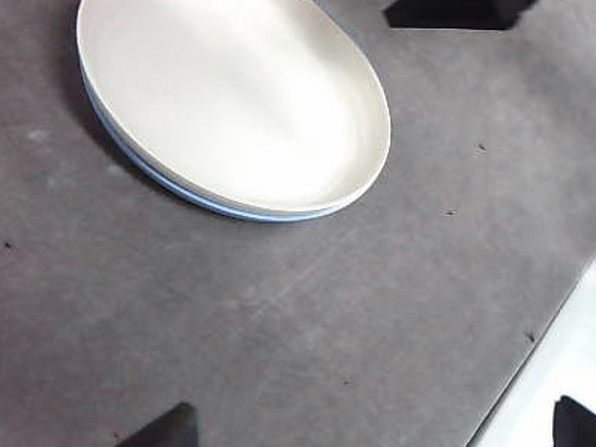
1. To center the white plate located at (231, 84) on the gripper's axis, what sideways and vertical motion is required?
left: 9.8 cm; up: 1.9 cm
2. If the end effector travels 20 cm straight along where it's pointed, does it stop short of the white plate?
yes
